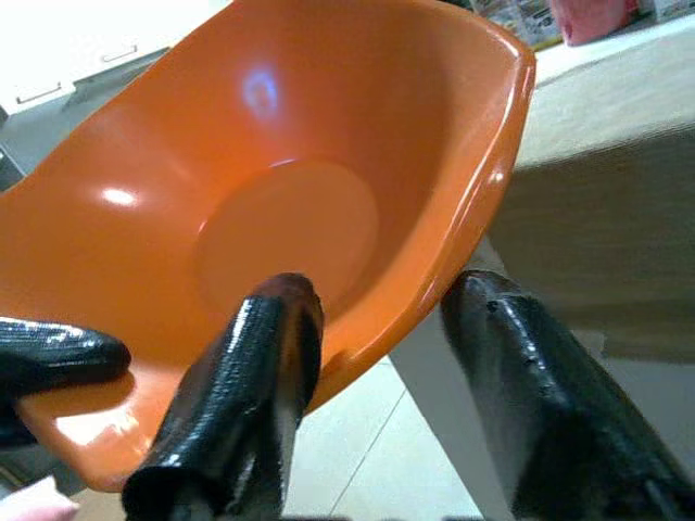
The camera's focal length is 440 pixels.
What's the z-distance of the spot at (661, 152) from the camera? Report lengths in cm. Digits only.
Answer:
23.8
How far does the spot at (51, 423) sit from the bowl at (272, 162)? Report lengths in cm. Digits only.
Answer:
14.6
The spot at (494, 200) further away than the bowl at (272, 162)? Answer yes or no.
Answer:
no
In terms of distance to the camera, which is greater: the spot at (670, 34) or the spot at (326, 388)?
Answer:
spot at (670, 34)
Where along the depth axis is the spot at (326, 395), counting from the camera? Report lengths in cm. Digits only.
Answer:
9.4
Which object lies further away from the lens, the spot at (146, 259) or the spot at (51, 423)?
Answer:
spot at (146, 259)
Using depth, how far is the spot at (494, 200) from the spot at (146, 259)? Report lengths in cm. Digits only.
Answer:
16.9
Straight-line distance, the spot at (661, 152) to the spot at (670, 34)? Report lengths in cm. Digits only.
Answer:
22.8
